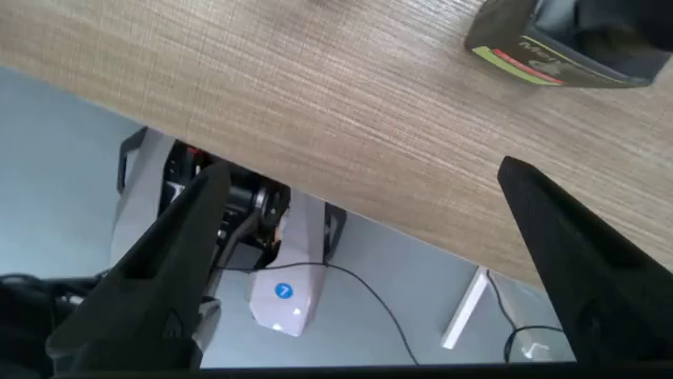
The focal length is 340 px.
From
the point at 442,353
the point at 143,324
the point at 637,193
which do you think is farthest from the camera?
the point at 442,353

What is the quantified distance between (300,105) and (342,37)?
0.191ft

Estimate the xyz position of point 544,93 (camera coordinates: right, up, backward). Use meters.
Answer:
(0.151, 0.069, -0.248)

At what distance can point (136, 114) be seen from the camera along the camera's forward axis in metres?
0.277

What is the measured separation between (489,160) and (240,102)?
0.197 meters

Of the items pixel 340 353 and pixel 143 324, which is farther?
pixel 340 353

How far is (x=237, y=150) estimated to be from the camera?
0.277 metres

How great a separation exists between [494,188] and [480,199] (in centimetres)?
1.4

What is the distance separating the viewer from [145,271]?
3.11 inches

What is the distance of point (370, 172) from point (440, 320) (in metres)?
1.196

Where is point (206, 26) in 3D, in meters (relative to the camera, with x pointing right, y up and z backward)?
(-0.097, 0.121, -0.257)

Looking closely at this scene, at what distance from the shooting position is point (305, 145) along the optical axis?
27.3cm

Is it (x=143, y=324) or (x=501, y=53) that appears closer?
(x=143, y=324)

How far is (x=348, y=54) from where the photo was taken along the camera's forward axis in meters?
0.252

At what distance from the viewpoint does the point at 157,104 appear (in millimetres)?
273

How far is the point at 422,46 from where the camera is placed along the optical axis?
24.7 centimetres

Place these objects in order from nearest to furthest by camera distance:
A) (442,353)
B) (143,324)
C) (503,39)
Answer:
(143,324) → (503,39) → (442,353)

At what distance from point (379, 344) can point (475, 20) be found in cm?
134.8

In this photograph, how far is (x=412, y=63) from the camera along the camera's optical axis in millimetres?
250

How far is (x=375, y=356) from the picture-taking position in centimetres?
138.2

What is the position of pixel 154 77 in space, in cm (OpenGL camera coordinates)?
(-14.3, 8.7, -26.9)

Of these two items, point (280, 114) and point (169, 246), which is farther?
point (280, 114)

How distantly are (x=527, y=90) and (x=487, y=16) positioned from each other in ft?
0.214
